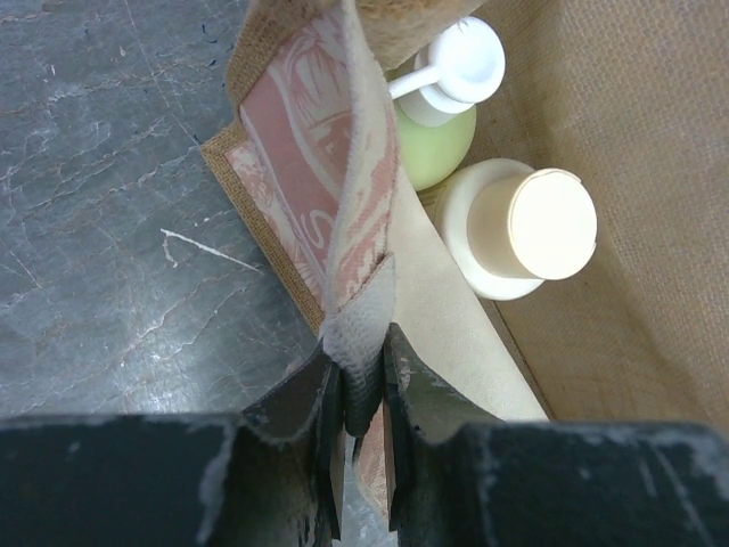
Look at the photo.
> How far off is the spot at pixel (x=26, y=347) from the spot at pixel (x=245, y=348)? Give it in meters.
0.125
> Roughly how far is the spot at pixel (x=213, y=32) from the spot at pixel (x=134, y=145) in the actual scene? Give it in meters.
0.089
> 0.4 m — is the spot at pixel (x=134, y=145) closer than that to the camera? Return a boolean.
True
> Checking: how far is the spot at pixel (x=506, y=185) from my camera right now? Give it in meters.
0.189
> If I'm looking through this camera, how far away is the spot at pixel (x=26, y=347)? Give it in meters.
0.258
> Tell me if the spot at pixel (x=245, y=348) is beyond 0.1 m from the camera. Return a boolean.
True
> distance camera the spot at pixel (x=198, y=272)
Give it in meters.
0.287
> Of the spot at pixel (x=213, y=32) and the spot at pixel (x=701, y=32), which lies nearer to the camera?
spot at pixel (x=701, y=32)
